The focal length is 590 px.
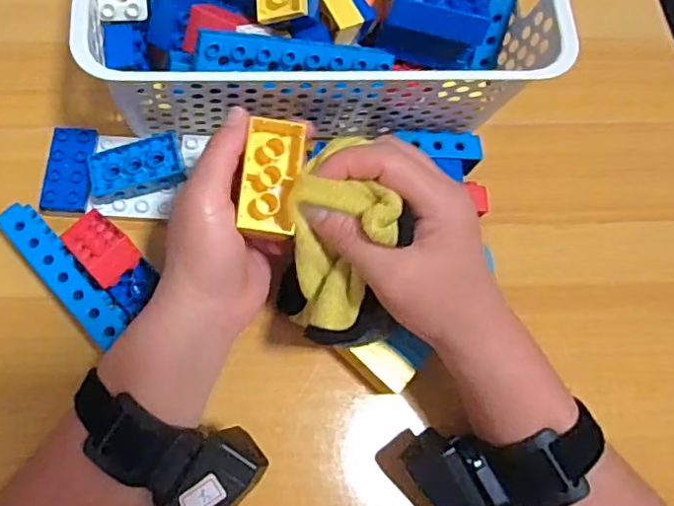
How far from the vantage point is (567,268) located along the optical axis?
1.506 feet

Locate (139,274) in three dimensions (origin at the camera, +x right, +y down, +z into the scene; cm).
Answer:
(-13.2, 1.4, 37.9)

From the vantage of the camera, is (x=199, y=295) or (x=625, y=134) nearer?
(x=199, y=295)

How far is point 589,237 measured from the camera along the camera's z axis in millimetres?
466

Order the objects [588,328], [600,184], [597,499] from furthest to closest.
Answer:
[600,184]
[588,328]
[597,499]

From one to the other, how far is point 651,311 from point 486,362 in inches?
7.34

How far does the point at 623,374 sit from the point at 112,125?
0.40 metres

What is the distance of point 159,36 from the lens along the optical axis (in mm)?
365

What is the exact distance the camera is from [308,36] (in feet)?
1.25

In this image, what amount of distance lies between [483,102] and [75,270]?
294mm

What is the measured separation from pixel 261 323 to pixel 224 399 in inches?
2.17

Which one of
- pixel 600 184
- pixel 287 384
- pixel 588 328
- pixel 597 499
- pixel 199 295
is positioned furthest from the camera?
pixel 600 184

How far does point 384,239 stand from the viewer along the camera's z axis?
30.3 centimetres

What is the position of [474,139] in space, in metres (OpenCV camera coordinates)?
(0.096, -0.084, 0.439)

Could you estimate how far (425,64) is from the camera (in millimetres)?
425

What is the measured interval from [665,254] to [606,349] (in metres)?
0.09

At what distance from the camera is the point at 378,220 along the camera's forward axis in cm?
30.3

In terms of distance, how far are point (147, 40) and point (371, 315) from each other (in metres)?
0.23

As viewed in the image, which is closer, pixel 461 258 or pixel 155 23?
pixel 461 258

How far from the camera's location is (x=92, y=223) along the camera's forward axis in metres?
0.38

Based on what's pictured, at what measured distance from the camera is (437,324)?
330mm

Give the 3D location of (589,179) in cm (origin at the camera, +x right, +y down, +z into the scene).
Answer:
(19.3, -6.1, 49.6)

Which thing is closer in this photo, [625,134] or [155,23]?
[155,23]
